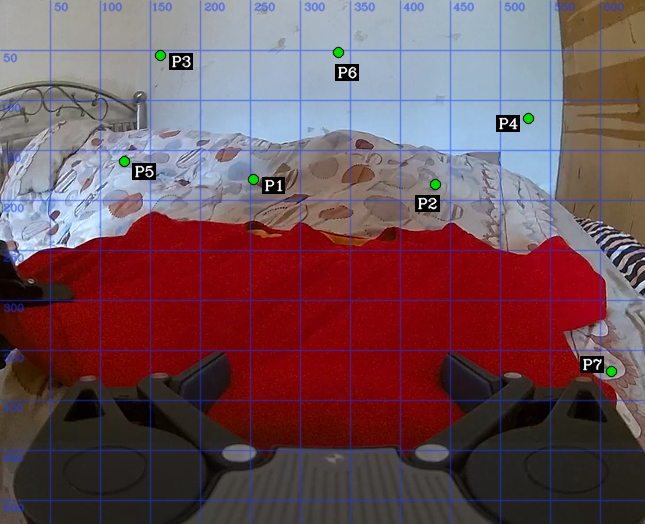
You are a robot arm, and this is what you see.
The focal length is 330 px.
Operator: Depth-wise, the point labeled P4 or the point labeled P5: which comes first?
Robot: the point labeled P5
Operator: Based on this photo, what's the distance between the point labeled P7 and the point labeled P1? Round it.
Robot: around 2 ft
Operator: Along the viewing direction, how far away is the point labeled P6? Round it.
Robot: around 4 ft
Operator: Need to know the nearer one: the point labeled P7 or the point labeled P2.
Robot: the point labeled P7
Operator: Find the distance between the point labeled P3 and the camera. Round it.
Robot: around 5 ft
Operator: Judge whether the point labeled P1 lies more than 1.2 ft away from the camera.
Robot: yes
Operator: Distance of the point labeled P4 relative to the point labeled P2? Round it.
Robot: around 4 ft
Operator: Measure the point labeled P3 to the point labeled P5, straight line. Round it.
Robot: around 5 ft
